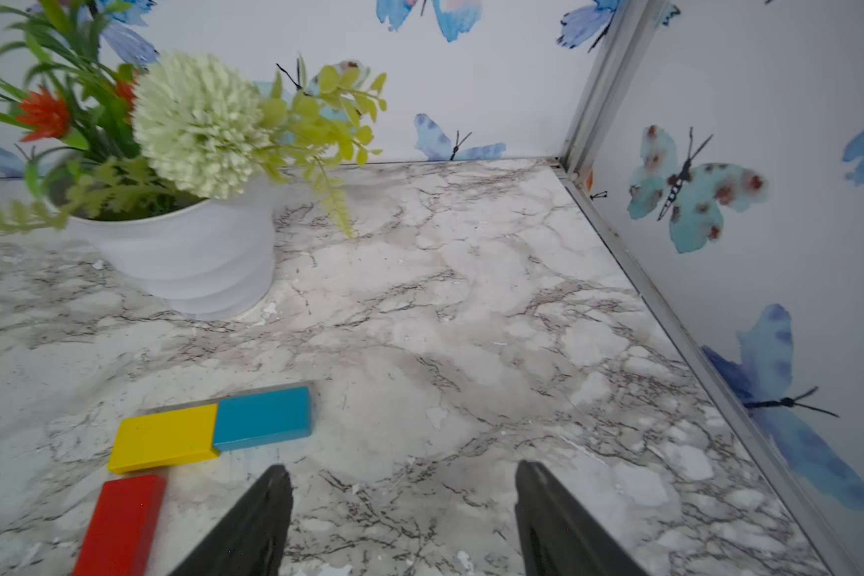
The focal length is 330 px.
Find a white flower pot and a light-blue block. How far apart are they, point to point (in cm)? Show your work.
White flower pot: at (197, 257), depth ≈ 21.5 cm
Light-blue block: at (266, 418), depth ≈ 22.3 cm
Offset across the image ≈ 10.8 cm
Depth offset = 22.3 − 21.5 = 0.8 cm
Total distance = √(offset across the image² + depth offset²) = √(10.8² + 0.8²) = 10.8 cm
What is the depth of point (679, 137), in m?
0.346
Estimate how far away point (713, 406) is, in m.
0.254
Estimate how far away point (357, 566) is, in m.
0.190
